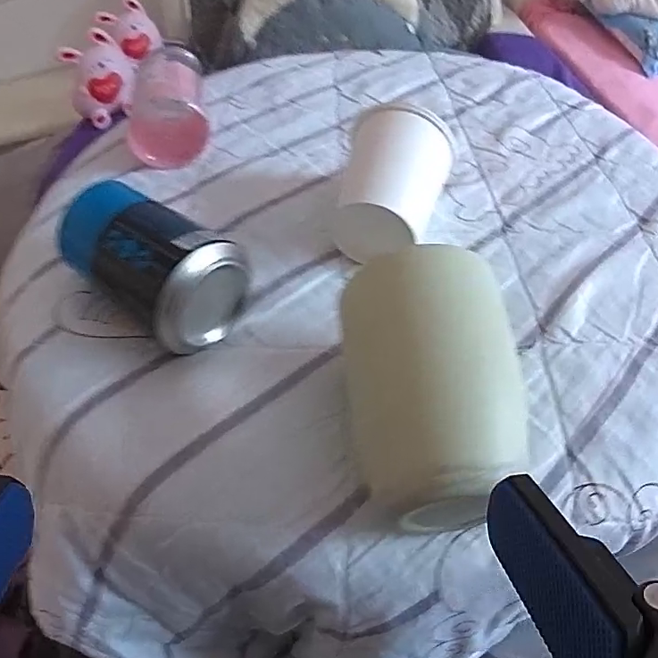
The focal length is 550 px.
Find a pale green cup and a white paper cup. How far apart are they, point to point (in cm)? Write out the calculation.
Pale green cup: at (426, 360), depth ≈ 20.3 cm
White paper cup: at (395, 177), depth ≈ 30.3 cm
Gap across the image ≈ 9.9 cm
Depth gap = 30.3 - 20.3 = 10.0 cm
Total distance = √(gap across the image² + depth gap²) = √(9.9² + 10.0²) = 14.1 cm
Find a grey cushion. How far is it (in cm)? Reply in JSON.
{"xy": [314, 12], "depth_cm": 94.2}
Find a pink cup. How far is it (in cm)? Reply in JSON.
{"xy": [169, 110], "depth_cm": 40.9}
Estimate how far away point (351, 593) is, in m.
0.22
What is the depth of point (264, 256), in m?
0.34
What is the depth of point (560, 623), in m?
0.07
